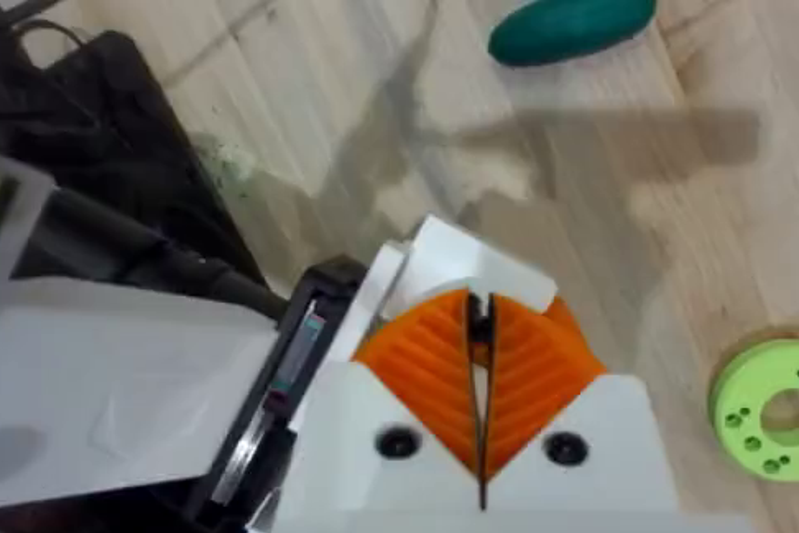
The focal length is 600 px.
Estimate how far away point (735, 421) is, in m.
0.36
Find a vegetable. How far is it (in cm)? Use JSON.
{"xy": [569, 27], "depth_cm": 31.4}
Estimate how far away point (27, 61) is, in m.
0.37
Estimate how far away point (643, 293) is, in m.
0.37
